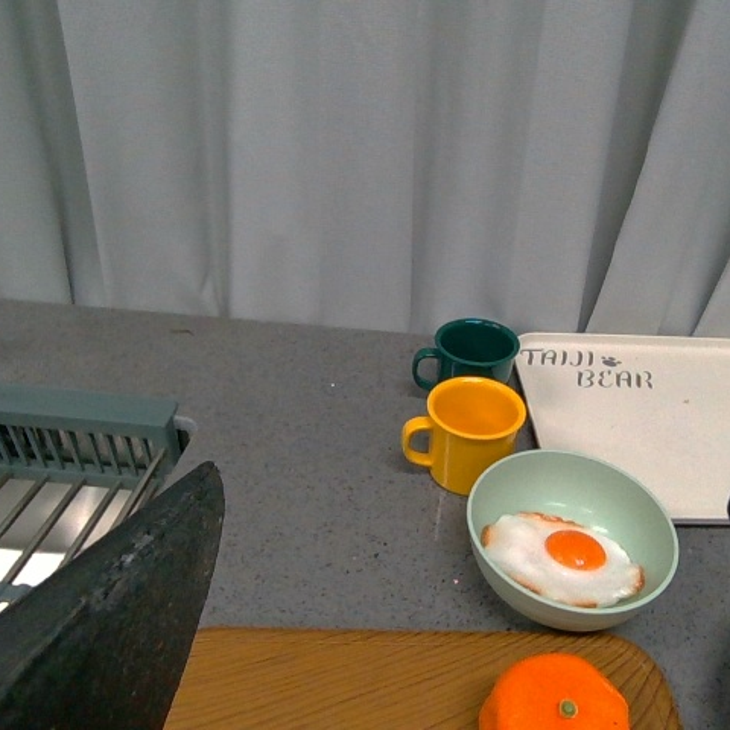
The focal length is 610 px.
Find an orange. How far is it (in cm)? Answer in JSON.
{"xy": [554, 697], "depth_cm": 28.0}
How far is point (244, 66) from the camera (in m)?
0.550
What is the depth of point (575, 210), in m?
0.600
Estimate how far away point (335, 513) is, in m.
0.460
